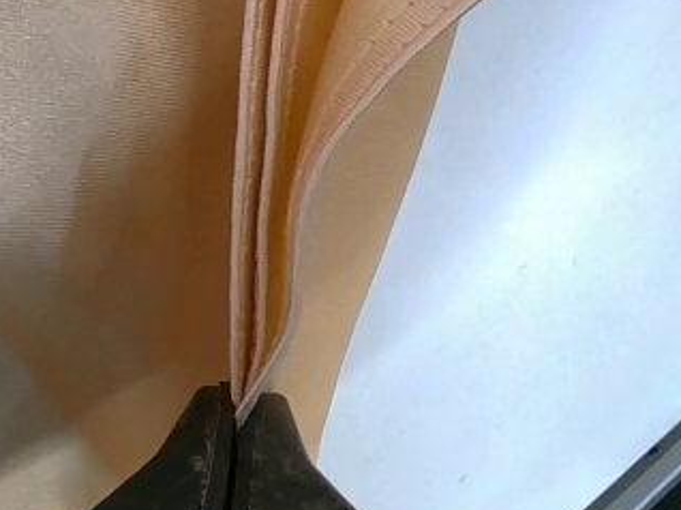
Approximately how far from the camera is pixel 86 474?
5.95 inches

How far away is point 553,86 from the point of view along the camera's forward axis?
0.198m

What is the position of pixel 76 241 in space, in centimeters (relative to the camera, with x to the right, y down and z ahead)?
(-4.2, -0.2, 13.1)

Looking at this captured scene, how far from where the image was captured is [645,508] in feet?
1.145

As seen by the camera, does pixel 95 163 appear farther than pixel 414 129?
No

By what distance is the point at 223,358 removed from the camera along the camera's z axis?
163 mm

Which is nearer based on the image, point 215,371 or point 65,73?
point 65,73

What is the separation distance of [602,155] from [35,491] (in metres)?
0.161

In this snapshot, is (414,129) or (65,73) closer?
(65,73)

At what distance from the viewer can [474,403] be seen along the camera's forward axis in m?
0.235

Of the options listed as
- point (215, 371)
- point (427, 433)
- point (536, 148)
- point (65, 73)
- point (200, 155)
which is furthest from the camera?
point (427, 433)

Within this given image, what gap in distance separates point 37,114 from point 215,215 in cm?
3.8

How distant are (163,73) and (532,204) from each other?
0.366ft

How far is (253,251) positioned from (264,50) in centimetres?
3.0

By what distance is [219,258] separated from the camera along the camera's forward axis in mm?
153

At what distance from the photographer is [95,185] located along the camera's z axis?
0.427 feet

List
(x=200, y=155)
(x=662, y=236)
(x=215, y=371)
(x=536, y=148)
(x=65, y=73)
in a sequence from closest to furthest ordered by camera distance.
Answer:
(x=65, y=73) < (x=200, y=155) < (x=215, y=371) < (x=536, y=148) < (x=662, y=236)

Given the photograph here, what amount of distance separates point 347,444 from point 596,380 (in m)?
0.112

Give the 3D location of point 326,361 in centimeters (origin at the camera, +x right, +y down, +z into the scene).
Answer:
(-0.3, 2.3, 18.2)

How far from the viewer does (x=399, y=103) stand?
0.534 ft

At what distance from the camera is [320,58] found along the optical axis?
126mm

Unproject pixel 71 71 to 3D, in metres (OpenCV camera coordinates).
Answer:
(-0.039, -0.027, 0.121)
